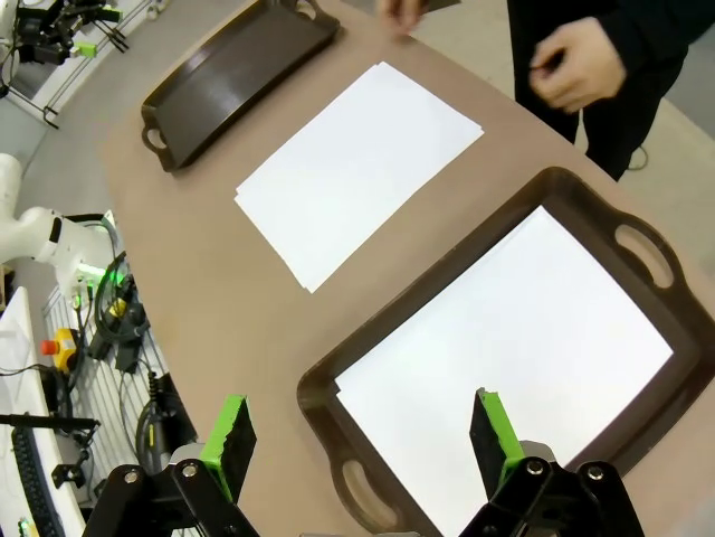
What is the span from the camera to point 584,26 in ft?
1.029

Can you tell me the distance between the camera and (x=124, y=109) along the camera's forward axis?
7.854 ft

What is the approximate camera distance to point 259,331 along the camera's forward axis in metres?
0.492

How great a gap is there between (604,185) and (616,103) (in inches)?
10.93

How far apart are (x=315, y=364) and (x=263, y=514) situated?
0.204 m

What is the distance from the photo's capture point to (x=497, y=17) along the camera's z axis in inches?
60.85

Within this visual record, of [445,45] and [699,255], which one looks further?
[445,45]

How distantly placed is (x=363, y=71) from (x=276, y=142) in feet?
0.566

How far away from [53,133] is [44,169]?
48.4 centimetres

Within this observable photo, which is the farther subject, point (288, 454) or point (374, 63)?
point (374, 63)

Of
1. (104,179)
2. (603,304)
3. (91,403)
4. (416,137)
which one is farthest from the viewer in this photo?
(104,179)

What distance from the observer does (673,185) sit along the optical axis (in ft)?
3.591

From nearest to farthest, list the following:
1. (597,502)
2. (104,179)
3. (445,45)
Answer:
(597,502) → (445,45) → (104,179)

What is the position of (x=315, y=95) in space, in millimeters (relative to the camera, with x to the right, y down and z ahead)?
(-73, -284, 576)

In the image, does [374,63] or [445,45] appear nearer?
[374,63]

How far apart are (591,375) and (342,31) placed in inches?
25.10

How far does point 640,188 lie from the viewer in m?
1.141

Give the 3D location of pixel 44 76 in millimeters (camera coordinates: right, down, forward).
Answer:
(-3087, -1969, 2664)

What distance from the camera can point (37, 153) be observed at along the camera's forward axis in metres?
2.981

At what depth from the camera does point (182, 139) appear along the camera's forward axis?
65.5 centimetres

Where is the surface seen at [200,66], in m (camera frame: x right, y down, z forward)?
(-0.337, -0.443, 0.713)

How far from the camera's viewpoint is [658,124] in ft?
3.783

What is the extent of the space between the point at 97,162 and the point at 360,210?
8.774 ft
